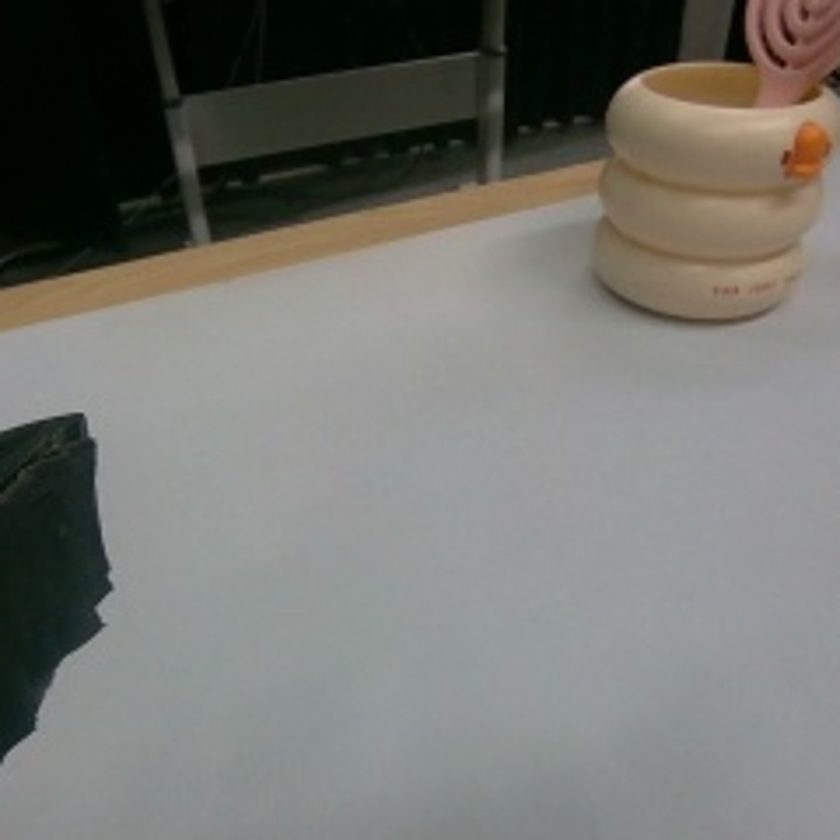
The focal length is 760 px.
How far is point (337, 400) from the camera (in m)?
0.32
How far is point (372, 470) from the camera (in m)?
0.29
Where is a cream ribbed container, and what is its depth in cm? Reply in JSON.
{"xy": [708, 183], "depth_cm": 32.0}
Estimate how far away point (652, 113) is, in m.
0.32
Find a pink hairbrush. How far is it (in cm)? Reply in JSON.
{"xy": [817, 40], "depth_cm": 31.7}
